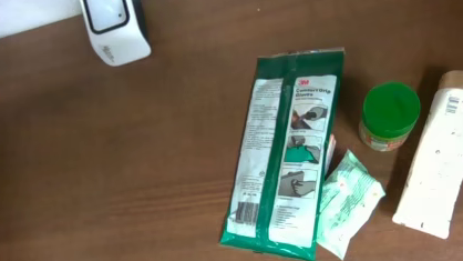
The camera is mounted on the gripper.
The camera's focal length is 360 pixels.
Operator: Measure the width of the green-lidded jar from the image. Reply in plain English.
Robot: 6.3 cm
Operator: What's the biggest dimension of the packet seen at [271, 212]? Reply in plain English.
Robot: 30.5 cm or so.
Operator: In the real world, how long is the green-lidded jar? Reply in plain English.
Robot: Roughly 9.0 cm at its longest.
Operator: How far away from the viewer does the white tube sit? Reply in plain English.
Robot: Close to 45.0 cm.
